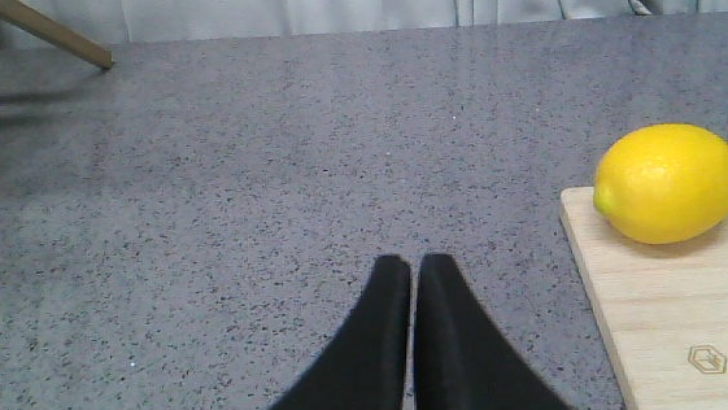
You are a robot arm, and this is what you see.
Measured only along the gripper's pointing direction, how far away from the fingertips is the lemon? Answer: It's 207 mm.
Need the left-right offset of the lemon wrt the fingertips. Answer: 137 mm to the right, roughly.
